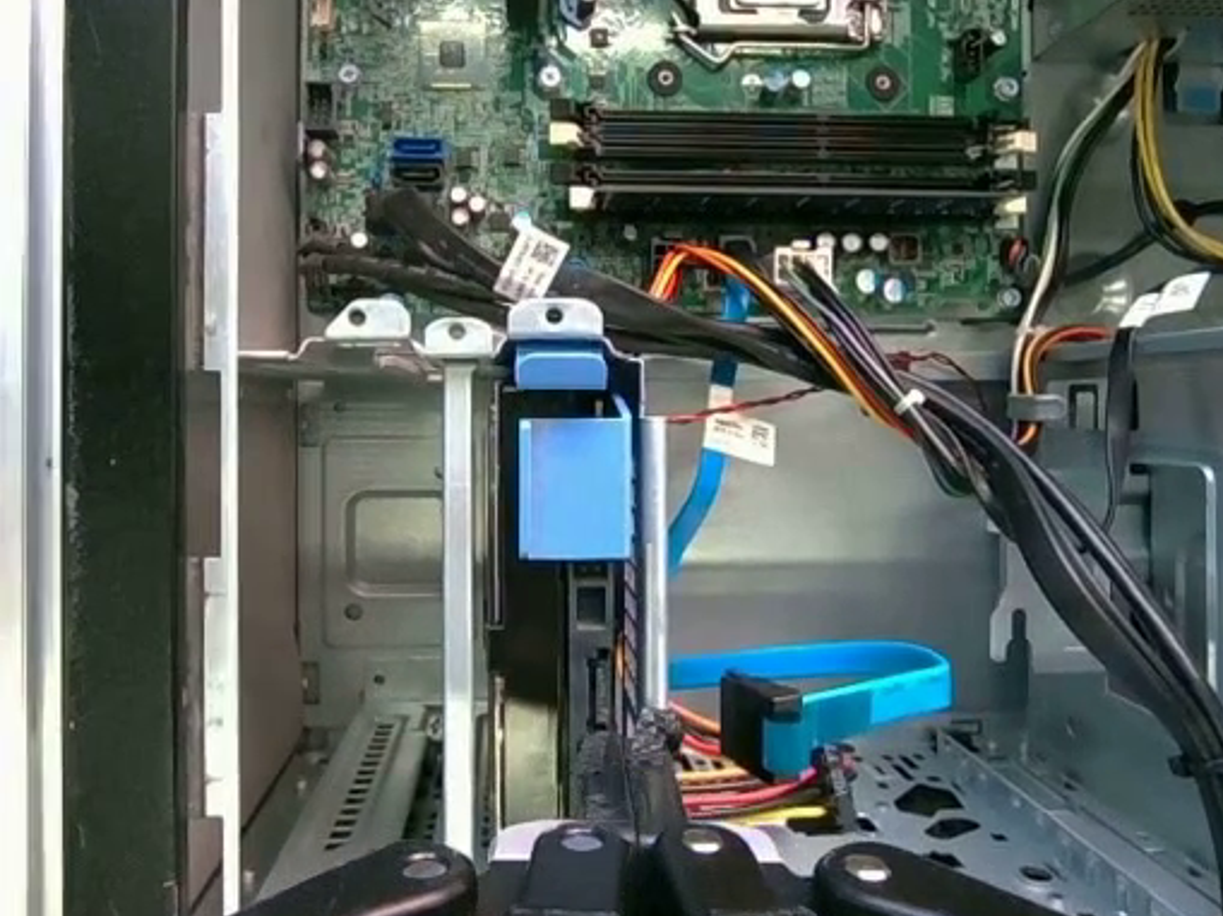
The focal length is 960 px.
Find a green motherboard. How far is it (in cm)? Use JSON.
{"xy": [426, 51], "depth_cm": 31.5}
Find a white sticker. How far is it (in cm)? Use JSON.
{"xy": [537, 256], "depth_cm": 24.4}
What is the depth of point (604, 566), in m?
0.181
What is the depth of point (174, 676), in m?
0.157
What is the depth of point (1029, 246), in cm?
33.0
